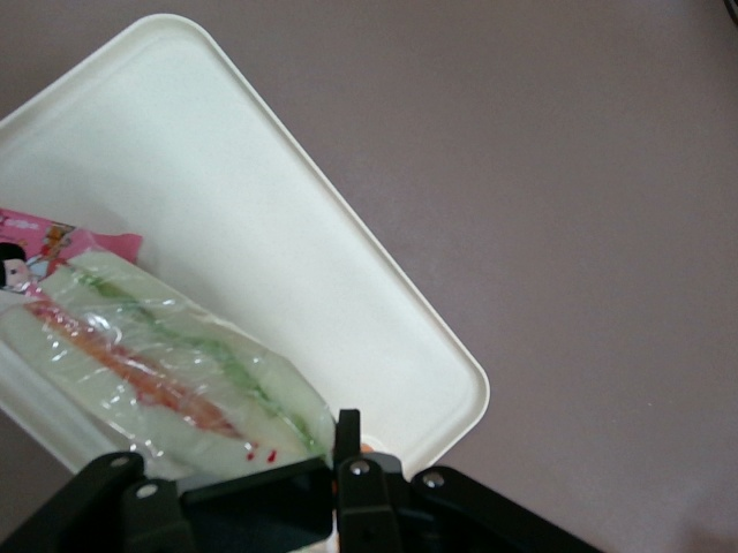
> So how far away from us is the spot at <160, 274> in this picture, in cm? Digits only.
31.8
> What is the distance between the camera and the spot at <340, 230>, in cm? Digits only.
34.1
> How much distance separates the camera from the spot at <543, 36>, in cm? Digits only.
36.0
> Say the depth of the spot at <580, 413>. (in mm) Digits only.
391
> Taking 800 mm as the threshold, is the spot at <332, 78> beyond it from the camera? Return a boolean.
False
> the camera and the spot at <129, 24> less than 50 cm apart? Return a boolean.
True
